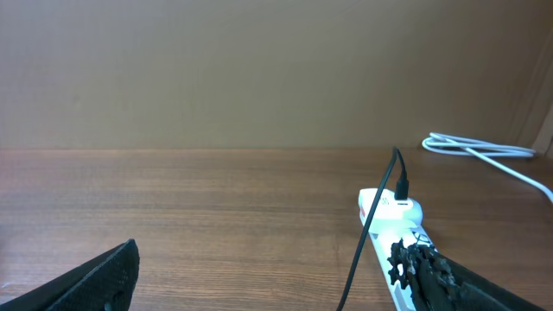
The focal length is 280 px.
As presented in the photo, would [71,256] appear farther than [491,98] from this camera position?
No

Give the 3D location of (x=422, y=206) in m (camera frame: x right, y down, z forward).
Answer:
(0.229, 0.080, 0.428)

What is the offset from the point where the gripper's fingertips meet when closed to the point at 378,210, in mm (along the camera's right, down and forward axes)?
(127, 33, 245)

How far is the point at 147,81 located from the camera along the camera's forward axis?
58.2 cm

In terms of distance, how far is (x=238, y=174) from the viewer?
1.728 ft

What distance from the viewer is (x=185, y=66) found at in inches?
22.34

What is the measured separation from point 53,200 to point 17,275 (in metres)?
0.165

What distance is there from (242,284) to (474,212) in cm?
35.7

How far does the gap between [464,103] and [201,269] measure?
1.983 ft

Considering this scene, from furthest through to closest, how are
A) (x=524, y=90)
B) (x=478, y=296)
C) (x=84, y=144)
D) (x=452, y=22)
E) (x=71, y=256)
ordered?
1. (x=84, y=144)
2. (x=524, y=90)
3. (x=452, y=22)
4. (x=71, y=256)
5. (x=478, y=296)

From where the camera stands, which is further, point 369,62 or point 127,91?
point 127,91

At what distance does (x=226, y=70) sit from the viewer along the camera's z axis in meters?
0.569

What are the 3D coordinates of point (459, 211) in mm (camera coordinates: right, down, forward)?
(279, 85, 418)

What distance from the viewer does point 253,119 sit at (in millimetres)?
614

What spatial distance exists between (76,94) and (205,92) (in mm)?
280

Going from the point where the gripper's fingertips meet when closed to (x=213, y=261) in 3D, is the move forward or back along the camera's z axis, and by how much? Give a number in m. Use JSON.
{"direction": "forward", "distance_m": 0.241}

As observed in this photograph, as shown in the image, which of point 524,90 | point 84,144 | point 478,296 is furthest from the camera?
point 84,144

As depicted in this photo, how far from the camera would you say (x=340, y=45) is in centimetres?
54.4

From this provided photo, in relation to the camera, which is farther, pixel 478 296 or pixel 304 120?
pixel 304 120

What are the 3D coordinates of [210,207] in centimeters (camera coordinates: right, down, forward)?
(-9.9, 8.2, 43.6)

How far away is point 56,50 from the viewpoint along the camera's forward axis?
0.558 m

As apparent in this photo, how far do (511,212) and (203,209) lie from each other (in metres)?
0.461

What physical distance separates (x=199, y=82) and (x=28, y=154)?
43.2 cm

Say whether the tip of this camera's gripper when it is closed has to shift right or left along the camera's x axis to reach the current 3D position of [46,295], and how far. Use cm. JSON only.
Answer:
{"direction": "left", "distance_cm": 4.9}

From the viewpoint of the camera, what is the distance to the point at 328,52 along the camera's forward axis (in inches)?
21.65

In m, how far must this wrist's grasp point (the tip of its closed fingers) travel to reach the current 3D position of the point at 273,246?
0.275

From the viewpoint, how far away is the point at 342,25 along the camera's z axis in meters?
0.528
